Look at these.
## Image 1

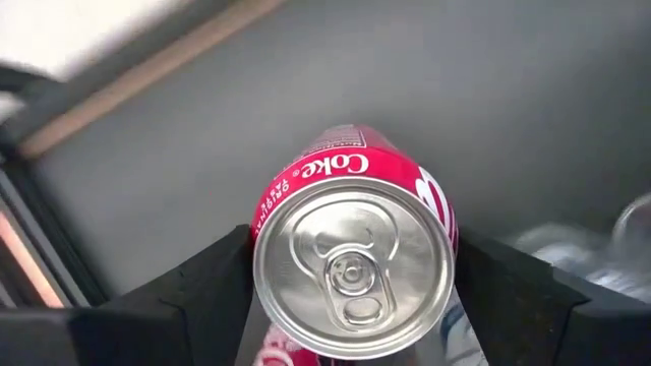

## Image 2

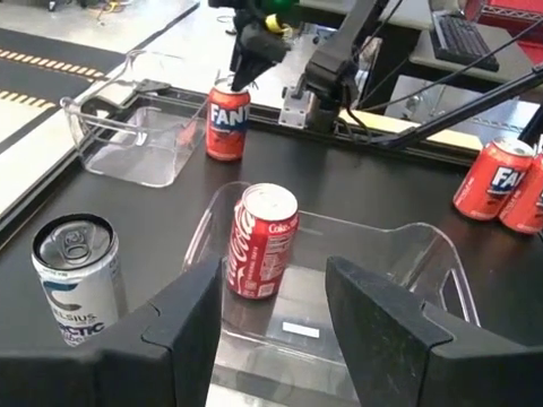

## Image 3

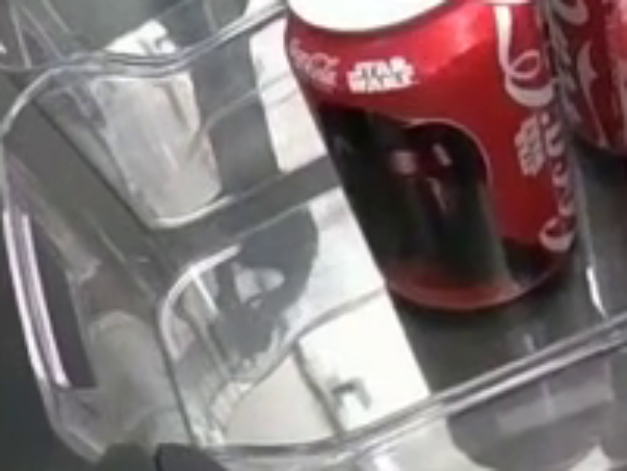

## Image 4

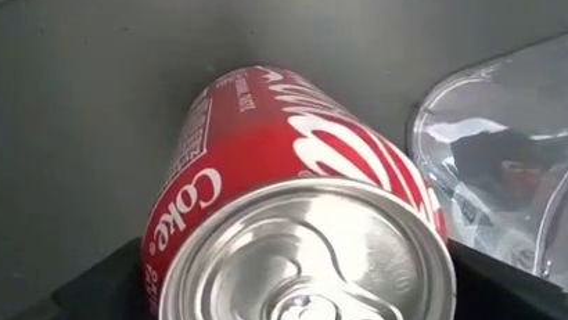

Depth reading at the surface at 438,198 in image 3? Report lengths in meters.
around 0.306 m

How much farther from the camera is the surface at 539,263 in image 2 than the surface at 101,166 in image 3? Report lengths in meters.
0.168 m

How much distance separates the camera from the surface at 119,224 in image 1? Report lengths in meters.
around 0.269 m

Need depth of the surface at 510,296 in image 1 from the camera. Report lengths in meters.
around 0.075 m

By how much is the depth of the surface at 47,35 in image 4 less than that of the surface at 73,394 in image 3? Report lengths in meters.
0.092 m

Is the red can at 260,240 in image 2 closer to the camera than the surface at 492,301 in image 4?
no

